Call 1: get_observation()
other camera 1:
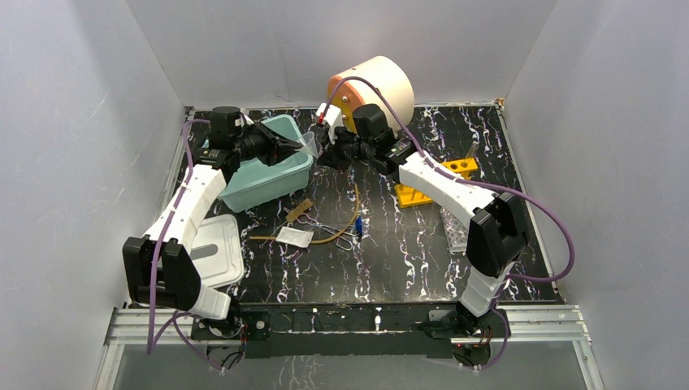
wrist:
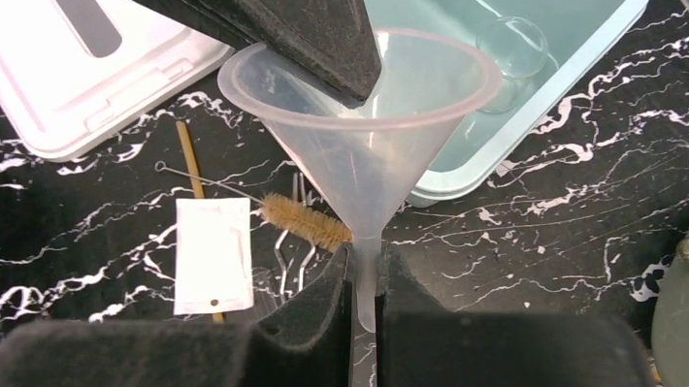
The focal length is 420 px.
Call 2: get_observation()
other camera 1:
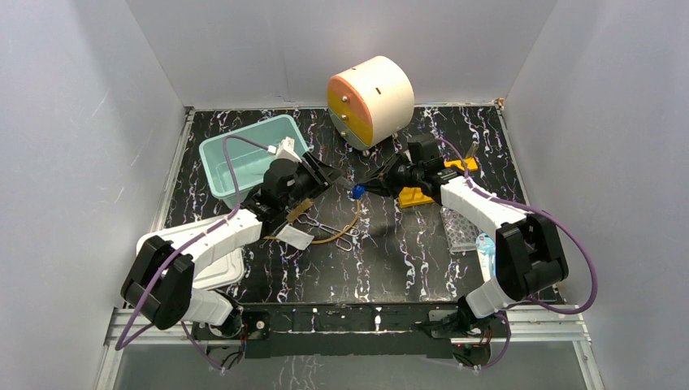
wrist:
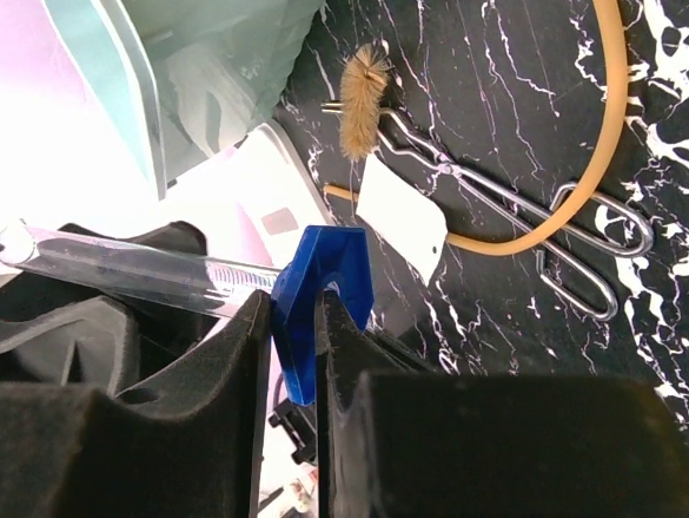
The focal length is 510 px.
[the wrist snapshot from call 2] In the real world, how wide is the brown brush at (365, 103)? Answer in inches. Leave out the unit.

1.0

